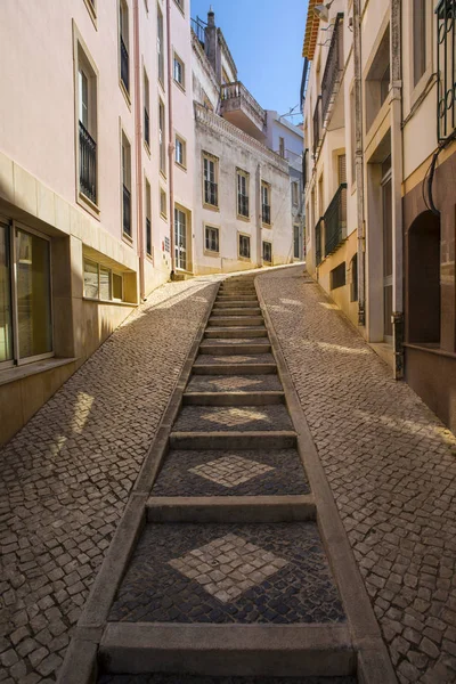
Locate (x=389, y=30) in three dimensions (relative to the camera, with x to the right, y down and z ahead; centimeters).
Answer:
(209, -405, 586)

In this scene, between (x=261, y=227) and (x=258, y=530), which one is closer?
(x=258, y=530)

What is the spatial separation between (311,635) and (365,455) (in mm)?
1765

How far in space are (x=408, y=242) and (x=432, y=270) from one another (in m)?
0.43

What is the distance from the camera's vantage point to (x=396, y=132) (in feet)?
17.6

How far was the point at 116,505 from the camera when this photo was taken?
300 centimetres

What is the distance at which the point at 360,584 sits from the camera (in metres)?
2.27

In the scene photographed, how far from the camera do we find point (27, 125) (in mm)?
4406

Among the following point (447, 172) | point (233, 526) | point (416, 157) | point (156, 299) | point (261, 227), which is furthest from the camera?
point (261, 227)

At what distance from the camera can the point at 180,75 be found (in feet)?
57.4

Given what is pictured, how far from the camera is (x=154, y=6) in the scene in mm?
12977

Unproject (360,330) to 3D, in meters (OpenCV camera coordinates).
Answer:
(2.18, -0.20, 7.43)

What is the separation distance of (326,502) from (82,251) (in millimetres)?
4924

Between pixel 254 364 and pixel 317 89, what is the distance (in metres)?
10.7

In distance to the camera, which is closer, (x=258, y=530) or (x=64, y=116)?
(x=258, y=530)

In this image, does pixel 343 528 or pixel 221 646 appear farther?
pixel 343 528

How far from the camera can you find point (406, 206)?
17.1ft

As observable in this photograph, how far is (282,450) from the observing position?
12.9ft

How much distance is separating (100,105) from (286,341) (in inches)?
189

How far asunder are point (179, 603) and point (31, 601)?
722mm

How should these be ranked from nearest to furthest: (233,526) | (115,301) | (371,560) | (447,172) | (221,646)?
(221,646)
(371,560)
(233,526)
(447,172)
(115,301)

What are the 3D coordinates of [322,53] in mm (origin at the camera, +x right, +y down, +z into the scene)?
(2526, -7761, 12133)

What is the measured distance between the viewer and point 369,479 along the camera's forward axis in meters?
3.22
